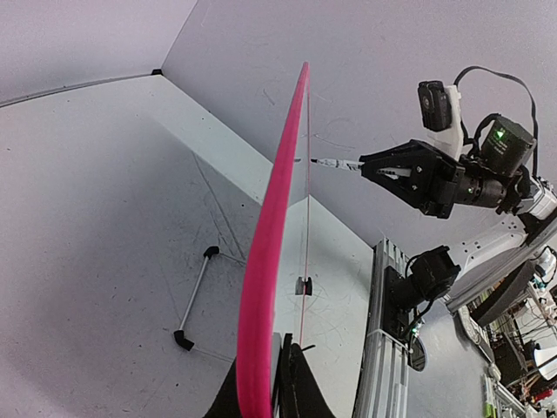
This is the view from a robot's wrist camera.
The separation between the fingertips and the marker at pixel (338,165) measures 0.26 metres.
